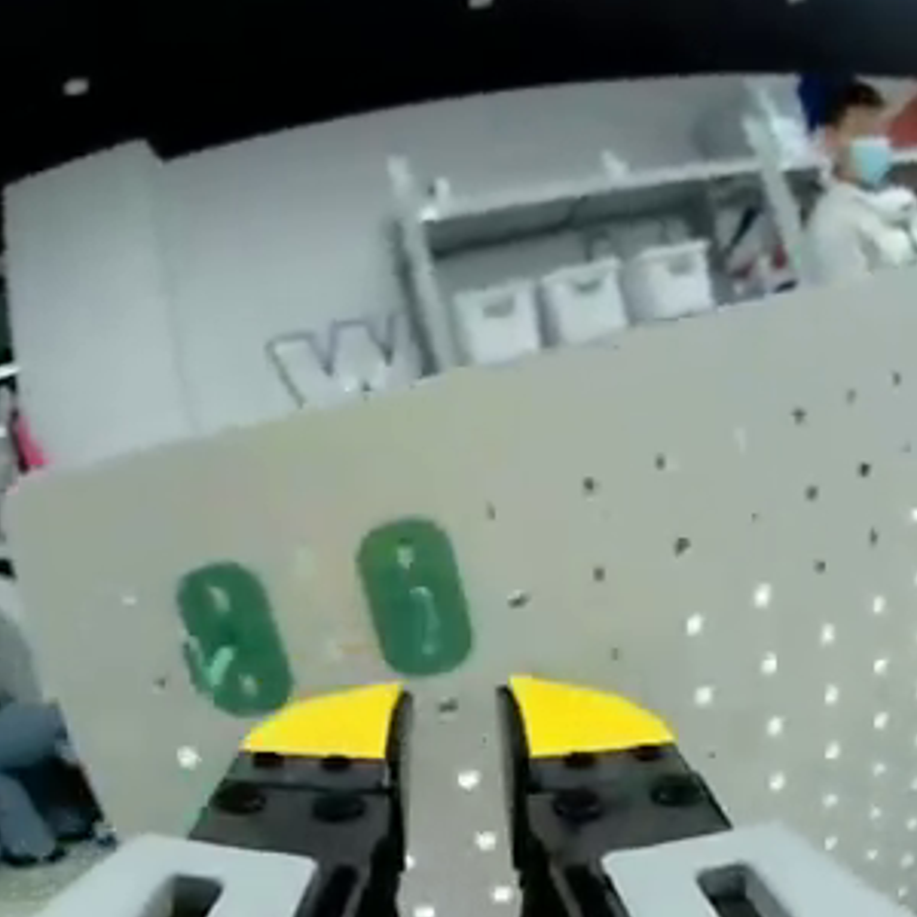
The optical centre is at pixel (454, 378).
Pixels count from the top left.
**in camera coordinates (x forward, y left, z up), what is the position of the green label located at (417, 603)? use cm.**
(16.6, 0.7, -6.0)

